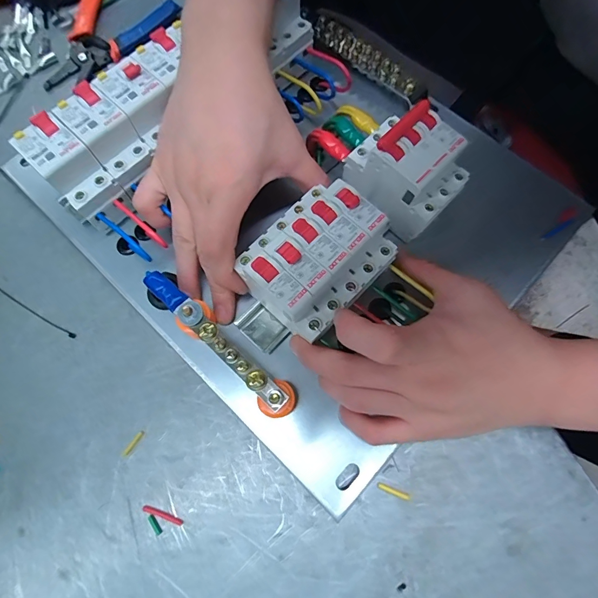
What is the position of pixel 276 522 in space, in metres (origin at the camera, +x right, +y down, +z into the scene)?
(-0.016, 0.156, 0.267)

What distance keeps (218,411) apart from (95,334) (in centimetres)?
12.2

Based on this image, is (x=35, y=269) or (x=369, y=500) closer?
(x=369, y=500)

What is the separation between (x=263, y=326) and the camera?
11.56 inches

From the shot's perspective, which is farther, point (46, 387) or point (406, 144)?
point (46, 387)

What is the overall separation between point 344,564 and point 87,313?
27.4 centimetres

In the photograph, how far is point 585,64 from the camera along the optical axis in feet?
1.178

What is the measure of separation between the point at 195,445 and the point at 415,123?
0.280m

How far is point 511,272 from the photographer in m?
0.306

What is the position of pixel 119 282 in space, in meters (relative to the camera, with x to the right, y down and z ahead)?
(-0.144, -0.013, 0.305)

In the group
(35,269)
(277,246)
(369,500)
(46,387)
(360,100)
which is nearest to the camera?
(277,246)

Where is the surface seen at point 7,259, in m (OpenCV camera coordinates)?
(-0.259, -0.035, 0.340)

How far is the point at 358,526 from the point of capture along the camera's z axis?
0.264 m

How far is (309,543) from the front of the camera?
26.2cm

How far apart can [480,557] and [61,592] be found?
28.2 centimetres

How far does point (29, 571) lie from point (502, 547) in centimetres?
32.2

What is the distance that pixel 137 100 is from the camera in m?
0.278

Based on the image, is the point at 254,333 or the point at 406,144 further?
the point at 254,333

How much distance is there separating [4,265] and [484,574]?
44.7cm

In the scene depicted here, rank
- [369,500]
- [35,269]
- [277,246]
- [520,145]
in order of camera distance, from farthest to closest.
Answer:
[520,145]
[35,269]
[369,500]
[277,246]

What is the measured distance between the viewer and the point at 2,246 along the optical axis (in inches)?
13.51

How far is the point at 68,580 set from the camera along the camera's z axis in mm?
258

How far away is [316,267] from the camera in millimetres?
236
